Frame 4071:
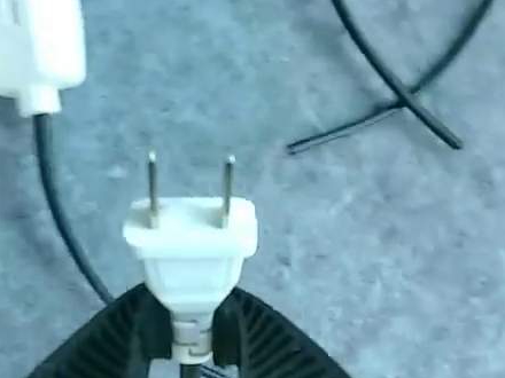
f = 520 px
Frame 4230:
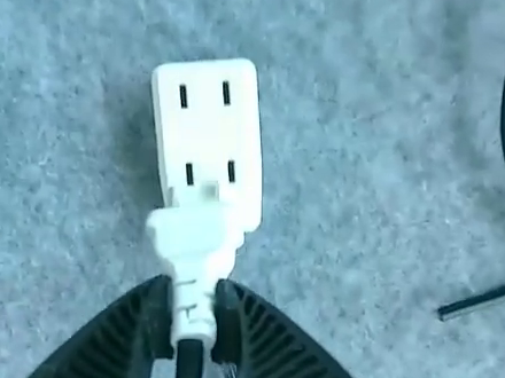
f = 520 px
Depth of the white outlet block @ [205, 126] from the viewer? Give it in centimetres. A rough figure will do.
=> 14 cm
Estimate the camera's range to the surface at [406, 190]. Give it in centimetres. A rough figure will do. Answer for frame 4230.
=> 17 cm
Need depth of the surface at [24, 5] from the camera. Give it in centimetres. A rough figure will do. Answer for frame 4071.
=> 14 cm
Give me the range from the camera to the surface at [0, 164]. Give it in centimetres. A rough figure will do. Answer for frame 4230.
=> 16 cm
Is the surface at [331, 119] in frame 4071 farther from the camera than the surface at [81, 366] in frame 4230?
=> yes
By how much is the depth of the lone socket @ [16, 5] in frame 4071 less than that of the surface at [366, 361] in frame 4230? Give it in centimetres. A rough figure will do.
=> 4 cm
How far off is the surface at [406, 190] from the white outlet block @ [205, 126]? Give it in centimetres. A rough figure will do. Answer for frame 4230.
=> 7 cm
